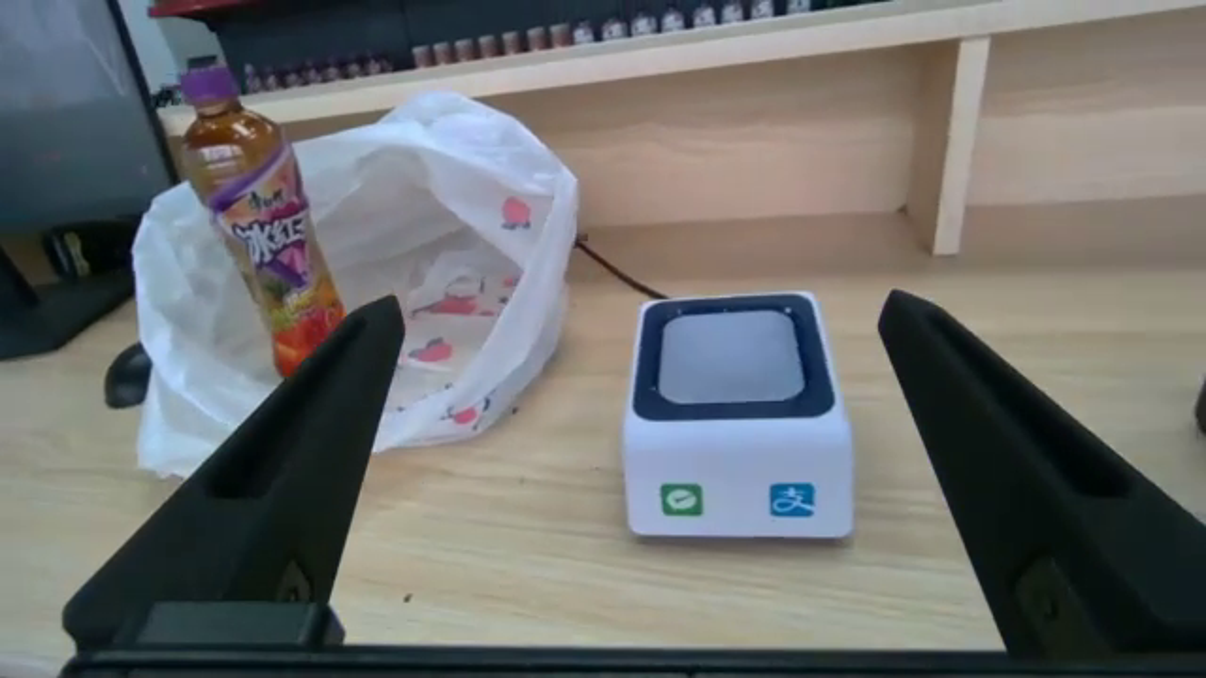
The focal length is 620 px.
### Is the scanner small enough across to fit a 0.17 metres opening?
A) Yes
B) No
A

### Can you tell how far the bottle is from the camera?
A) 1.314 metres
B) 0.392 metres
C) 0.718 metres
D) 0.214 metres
B

